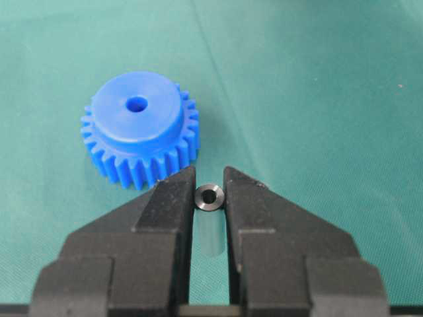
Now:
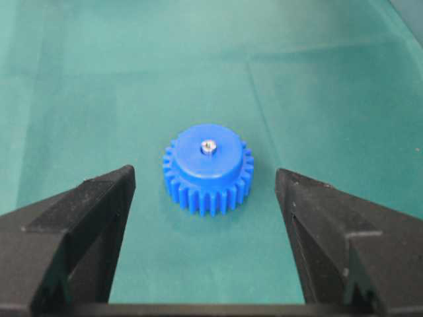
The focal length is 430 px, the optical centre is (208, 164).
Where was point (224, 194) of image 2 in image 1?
[161, 161]
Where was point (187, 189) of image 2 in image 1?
[113, 158]
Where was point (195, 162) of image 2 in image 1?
[120, 123]
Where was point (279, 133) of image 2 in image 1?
[232, 78]
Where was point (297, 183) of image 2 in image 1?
on the gripper
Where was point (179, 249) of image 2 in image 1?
hidden
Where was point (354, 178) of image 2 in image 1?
[326, 127]
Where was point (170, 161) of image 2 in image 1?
[90, 123]
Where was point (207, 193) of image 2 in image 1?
[139, 162]
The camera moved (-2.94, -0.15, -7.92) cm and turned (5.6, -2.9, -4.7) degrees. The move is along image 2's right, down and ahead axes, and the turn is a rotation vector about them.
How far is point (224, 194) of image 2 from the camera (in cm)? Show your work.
Match in image 1: (161, 161)
Lens distortion: small
Without the rotation = (161, 161) rotated by (-5.6, 2.9, 4.7) degrees = (181, 200)
Parallax in x = 181 - 224 = -43 px
Pixels from centre = 181 - 208 = -27 px
Depth = (focal length · move right - pixels from centre · move ahead) / parallax = (430 · (-2.94) - (-27) · (-7.92)) / (-43) = (-1264.2 - 213.84) / (-43) = -1478.04 / (-43) = 34.4 cm
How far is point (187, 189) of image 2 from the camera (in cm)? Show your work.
Match in image 1: (113, 158)
Lens distortion: small
Without the rotation = (113, 158) rotated by (-5.6, 2.9, 4.7) degrees = (134, 193)
Parallax in x = 134 - 187 = -53 px
Pixels from centre = 134 - 208 = -74 px
Depth = (focal length · move right - pixels from centre · move ahead) / parallax = (430 · (-2.94) - (-74) · (-7.92)) / (-53) = (-1264.2 - 586.08) / (-53) = -1850.28 / (-53) = 34.9 cm
